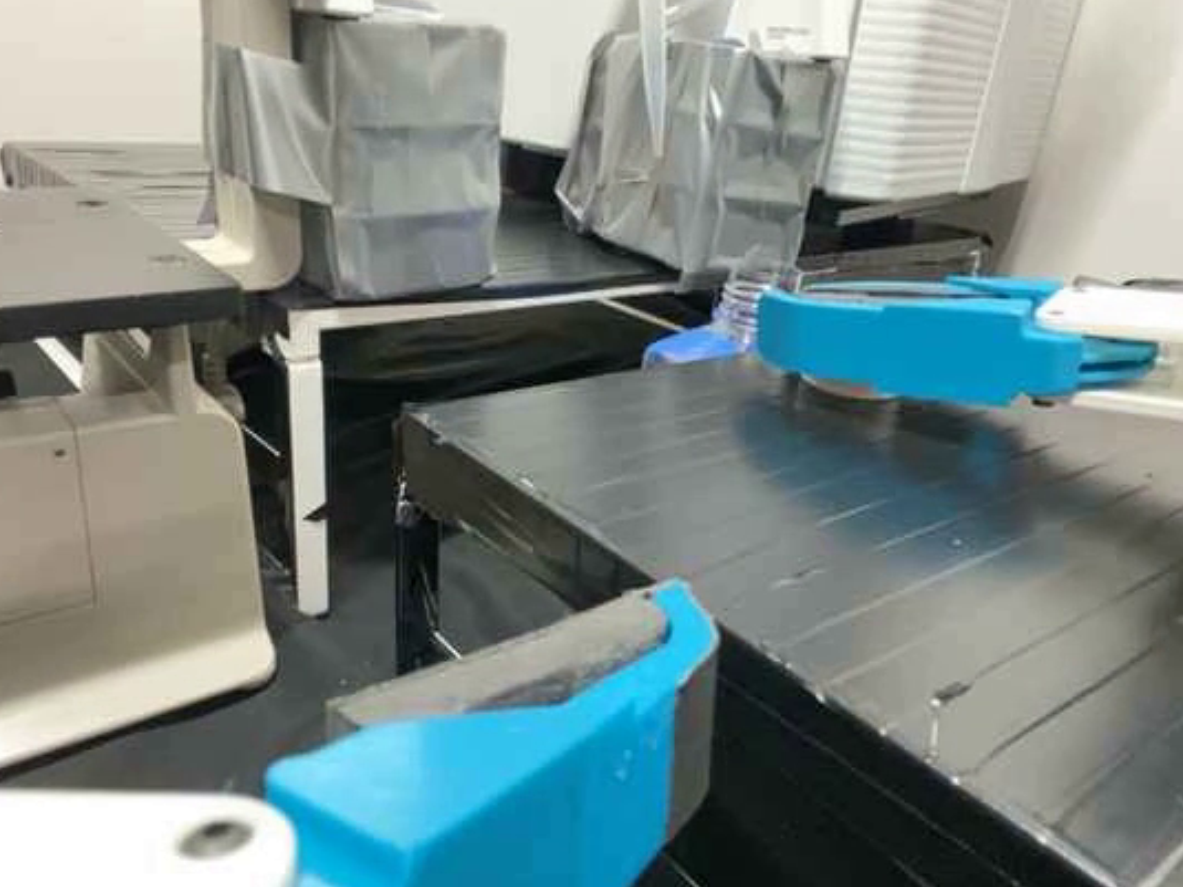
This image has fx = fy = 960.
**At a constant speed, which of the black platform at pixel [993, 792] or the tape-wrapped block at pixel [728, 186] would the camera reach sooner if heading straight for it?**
the black platform

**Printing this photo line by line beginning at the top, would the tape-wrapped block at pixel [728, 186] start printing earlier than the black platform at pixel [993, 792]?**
yes

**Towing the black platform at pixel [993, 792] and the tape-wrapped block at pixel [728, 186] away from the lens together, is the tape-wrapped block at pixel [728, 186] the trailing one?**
no

